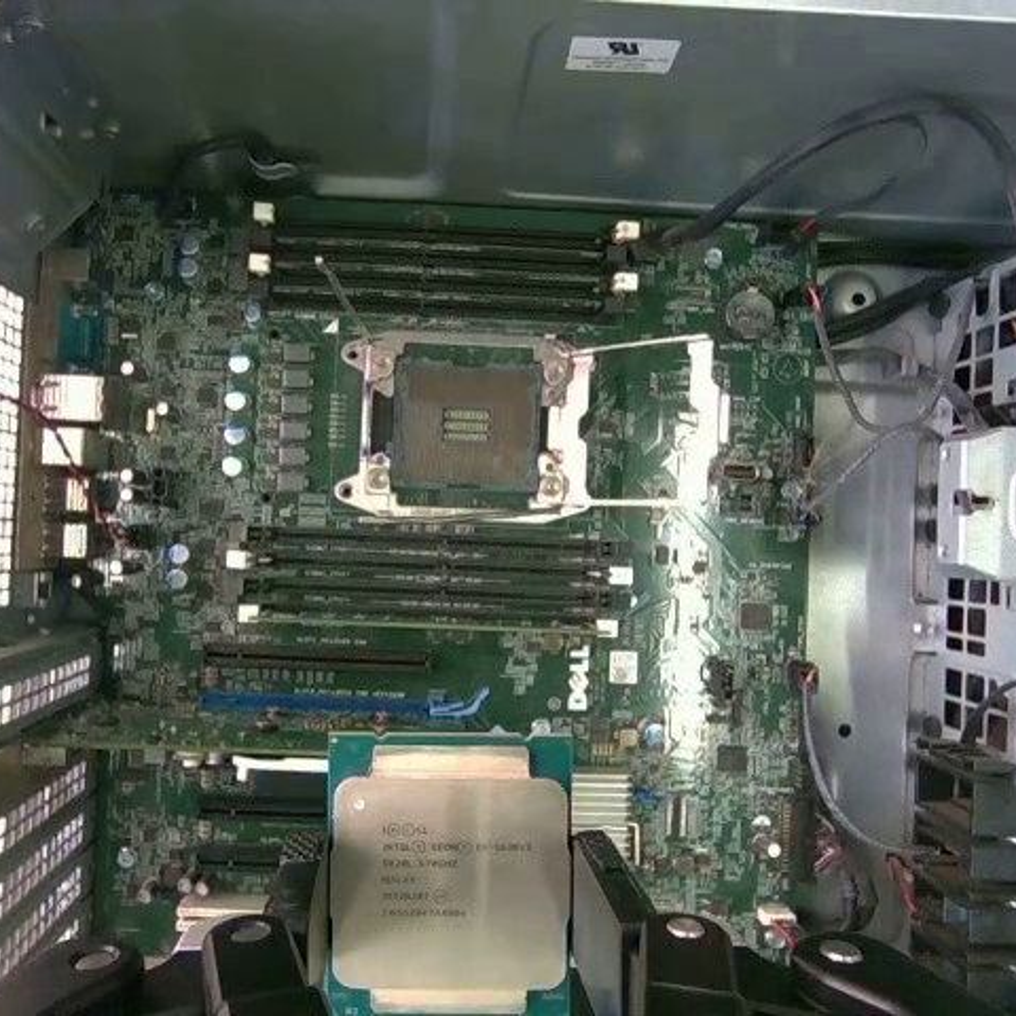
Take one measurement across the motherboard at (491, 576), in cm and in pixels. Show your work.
True size ≈ 29.7 cm
Opposite edges: (75, 574), (806, 579)
Size in the image = sqrt((806 - 75)^2 + (579 - 574)^2) = 731 px
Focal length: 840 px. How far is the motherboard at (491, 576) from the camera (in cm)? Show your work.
Distance = focal length * true size / size in the image = 840 * 29.7 / 731 = 34.1 cm
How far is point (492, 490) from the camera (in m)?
0.338
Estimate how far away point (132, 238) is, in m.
0.341
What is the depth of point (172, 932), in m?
0.333
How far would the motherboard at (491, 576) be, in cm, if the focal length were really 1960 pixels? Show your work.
Distance = focal length * true size / size in the image = 1960 * 29.7 / 731 = 79.6 cm
